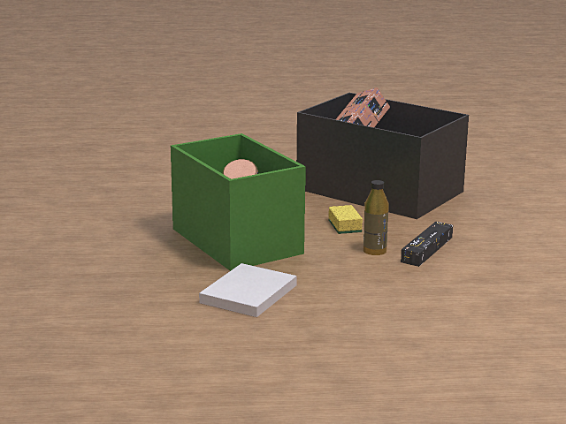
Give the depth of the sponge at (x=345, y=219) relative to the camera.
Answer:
~9.1 feet
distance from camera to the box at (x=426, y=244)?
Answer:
~8.6 feet
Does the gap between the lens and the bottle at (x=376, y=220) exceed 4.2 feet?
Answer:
Yes
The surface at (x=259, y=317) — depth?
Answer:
~7.7 feet
